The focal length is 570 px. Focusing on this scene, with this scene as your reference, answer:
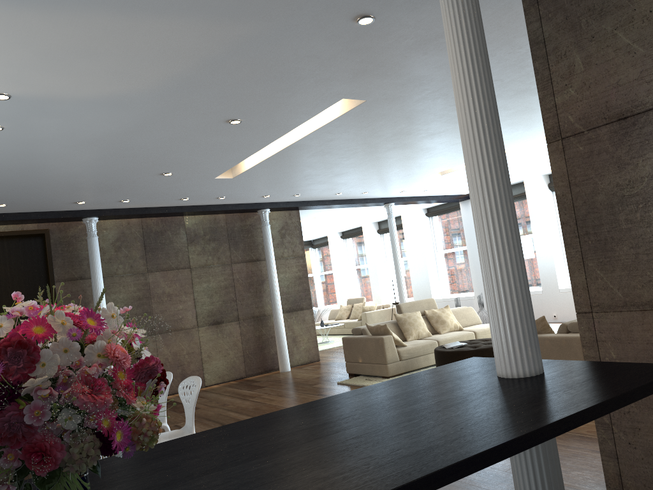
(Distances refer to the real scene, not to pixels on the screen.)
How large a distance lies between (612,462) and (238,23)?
131 inches

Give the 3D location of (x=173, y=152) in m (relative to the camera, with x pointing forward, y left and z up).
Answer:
(5.94, 1.61, 0.97)

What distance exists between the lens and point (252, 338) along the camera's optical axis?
9983mm

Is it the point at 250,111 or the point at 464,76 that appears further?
the point at 250,111

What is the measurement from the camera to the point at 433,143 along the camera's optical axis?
728cm

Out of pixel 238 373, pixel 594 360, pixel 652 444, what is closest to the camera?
pixel 652 444

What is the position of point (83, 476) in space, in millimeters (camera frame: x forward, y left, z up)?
(1386, 595, -568)

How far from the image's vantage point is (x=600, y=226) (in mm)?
3124

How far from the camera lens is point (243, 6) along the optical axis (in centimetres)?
318

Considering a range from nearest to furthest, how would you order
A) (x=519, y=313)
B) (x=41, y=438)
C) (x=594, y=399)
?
(x=41, y=438) < (x=594, y=399) < (x=519, y=313)

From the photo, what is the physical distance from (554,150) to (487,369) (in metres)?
1.56

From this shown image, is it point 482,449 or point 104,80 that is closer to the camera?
point 482,449

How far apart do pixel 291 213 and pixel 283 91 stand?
6.22 m

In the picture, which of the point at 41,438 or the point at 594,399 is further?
the point at 594,399

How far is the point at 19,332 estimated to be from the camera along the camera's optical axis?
1277mm

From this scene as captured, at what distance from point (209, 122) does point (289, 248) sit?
5.66 meters

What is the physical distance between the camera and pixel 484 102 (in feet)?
7.29

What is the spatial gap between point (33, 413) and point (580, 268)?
9.59 feet

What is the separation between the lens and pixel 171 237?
31.0ft

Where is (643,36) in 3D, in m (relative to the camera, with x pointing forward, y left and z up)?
(2.86, -1.60, 1.05)

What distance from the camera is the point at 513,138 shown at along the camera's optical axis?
766 cm

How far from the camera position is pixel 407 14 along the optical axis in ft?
11.7

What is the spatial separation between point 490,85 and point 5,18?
2.49 m
